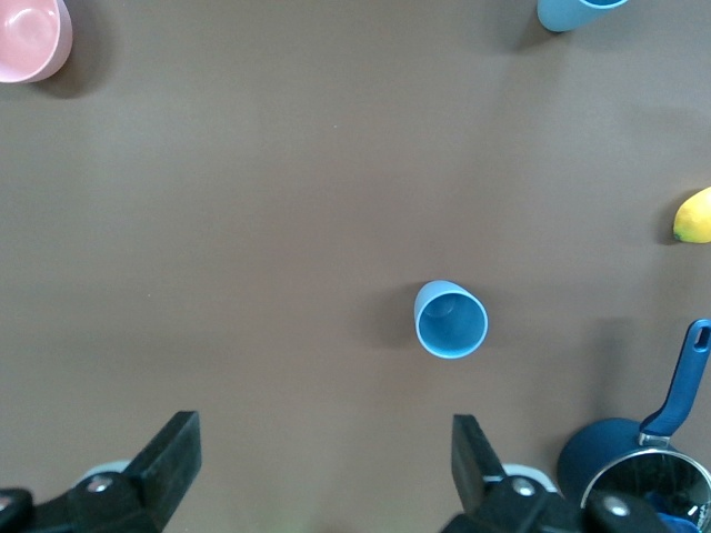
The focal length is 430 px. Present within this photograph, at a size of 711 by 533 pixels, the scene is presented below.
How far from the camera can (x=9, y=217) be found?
0.56 metres

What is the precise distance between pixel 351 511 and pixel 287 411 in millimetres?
188

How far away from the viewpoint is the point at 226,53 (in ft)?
1.70

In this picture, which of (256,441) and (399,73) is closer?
(399,73)

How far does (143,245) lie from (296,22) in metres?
0.34

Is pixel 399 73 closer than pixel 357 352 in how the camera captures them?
Yes

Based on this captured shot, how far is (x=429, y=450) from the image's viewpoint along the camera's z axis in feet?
2.03

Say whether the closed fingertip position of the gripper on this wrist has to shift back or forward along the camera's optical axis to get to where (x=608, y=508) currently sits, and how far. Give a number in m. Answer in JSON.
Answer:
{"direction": "back", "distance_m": 0.069}

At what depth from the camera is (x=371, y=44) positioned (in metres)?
0.51

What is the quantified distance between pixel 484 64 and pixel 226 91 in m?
0.32

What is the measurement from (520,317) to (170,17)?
580 millimetres

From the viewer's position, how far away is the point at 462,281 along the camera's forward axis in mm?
568

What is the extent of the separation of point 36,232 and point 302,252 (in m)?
0.36

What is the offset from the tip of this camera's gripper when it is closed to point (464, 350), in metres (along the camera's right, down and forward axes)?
(0.130, 0.032, 0.316)

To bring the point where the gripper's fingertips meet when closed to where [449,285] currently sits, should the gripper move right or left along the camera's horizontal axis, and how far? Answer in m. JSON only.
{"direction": "right", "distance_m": 0.121}

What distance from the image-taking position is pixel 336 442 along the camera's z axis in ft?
2.03

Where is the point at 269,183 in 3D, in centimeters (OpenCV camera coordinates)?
(-11.3, -10.8, 54.8)

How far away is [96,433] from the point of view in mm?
625

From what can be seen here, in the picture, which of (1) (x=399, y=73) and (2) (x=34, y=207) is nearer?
(1) (x=399, y=73)

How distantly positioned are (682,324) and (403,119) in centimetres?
46.3

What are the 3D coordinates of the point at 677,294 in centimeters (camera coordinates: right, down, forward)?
(42.3, 3.5, 56.4)

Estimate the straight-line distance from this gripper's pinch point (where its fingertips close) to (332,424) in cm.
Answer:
47.9

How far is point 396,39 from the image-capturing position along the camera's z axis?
0.51 metres

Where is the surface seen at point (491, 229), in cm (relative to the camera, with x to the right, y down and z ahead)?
(17.2, -5.0, 55.3)

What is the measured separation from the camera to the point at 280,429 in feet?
2.02
